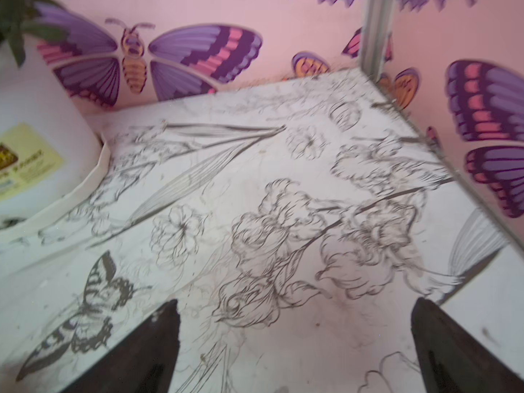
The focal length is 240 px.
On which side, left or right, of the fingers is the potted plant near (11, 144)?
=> left
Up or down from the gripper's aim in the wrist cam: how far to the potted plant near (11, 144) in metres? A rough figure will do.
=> 0.02 up
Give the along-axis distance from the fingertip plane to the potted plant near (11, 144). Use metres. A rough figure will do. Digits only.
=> 0.13
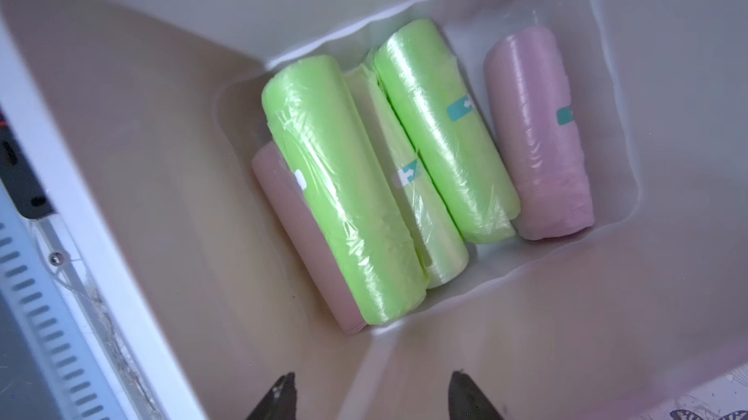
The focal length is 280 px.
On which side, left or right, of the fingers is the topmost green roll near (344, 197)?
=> left
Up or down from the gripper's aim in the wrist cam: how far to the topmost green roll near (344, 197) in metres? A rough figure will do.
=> 0.04 up
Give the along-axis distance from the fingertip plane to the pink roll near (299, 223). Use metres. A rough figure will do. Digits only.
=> 0.10
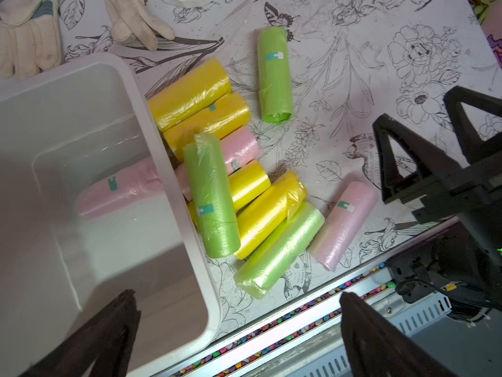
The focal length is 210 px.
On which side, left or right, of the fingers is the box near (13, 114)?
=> left
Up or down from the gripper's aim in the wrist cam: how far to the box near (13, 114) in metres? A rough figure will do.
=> 0.05 up
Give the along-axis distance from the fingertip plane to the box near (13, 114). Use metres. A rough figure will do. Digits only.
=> 0.17
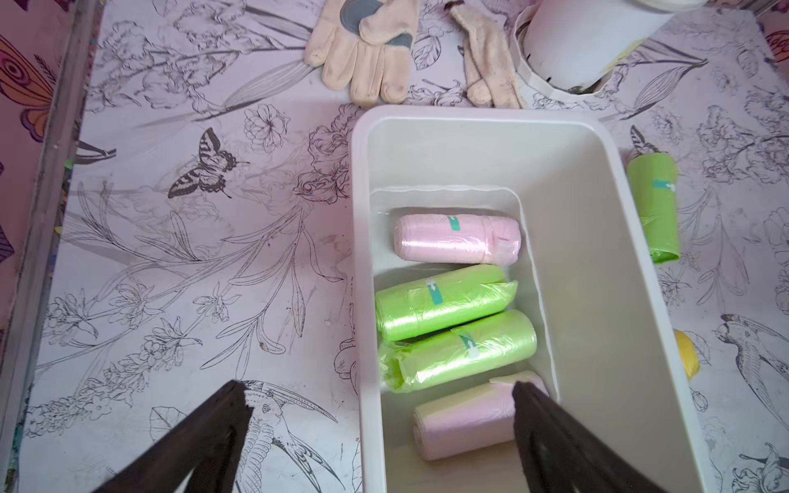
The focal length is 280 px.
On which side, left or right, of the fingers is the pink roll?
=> right
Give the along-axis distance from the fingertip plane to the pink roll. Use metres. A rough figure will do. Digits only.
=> 0.20
